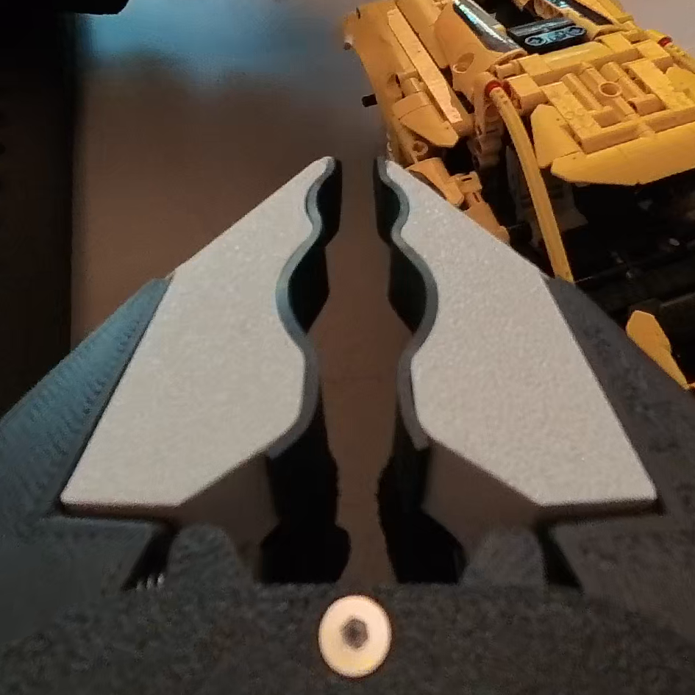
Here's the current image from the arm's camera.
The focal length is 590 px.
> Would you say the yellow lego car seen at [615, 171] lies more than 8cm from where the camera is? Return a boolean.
true
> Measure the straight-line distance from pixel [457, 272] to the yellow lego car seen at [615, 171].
~9.8cm
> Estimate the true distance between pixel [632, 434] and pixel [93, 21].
About 35.0cm.
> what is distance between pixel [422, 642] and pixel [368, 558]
About 14.1cm apart.
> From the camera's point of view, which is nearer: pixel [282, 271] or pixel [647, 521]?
Pixel [647, 521] is closer to the camera.
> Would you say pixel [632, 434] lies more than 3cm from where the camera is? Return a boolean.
true
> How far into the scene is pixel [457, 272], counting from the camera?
About 9.6cm.
